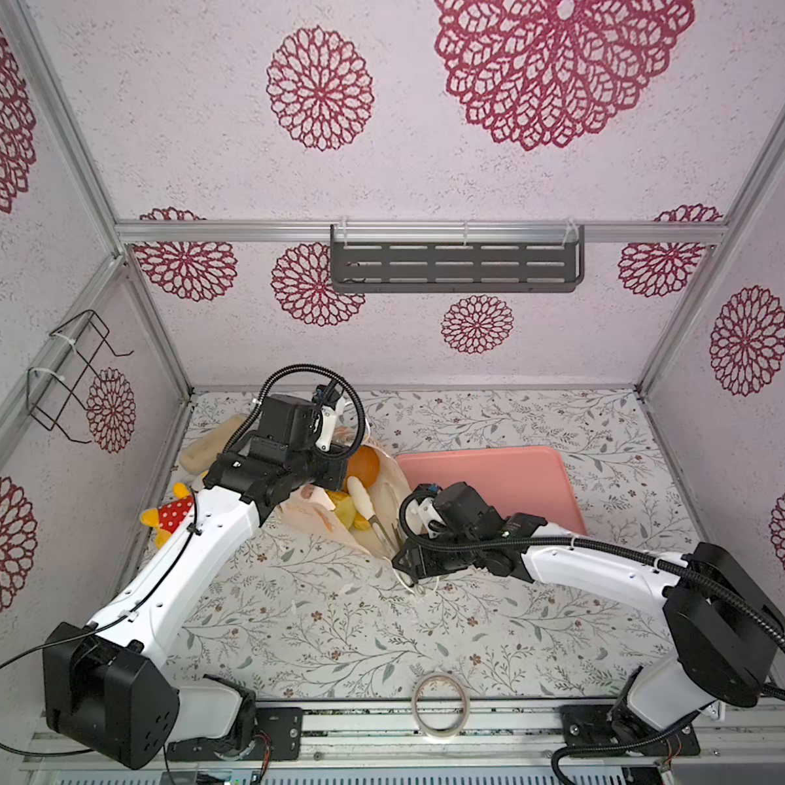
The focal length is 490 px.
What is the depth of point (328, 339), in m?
1.172
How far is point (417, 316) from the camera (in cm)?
113.3
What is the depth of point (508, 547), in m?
0.619
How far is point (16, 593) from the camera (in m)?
0.732
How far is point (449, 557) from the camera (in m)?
0.734
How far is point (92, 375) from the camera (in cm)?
84.3
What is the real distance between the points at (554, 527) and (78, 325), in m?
0.822
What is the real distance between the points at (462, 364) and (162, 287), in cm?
71.5
